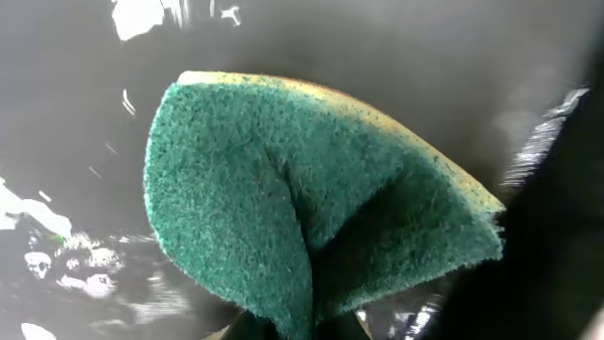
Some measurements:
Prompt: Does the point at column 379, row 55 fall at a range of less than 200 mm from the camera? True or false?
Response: True

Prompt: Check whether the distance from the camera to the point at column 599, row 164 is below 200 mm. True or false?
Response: True

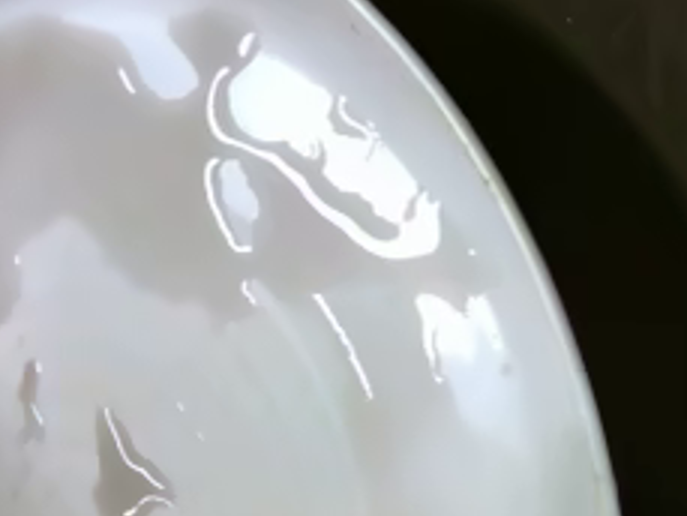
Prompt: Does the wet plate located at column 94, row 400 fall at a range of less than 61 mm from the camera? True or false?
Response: False

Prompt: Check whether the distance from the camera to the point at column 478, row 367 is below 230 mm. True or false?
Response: True

